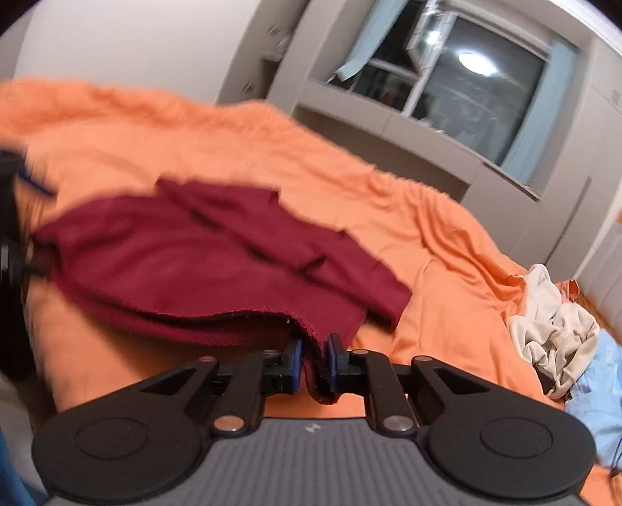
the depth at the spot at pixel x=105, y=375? 14.9 centimetres
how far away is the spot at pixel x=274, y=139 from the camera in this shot 126.7 centimetres
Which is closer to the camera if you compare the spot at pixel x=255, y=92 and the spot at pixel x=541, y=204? The spot at pixel x=541, y=204
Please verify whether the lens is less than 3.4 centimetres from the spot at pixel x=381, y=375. No
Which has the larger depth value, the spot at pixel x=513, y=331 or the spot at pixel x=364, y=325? The spot at pixel x=513, y=331
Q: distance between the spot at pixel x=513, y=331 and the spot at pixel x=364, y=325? 40.2 centimetres
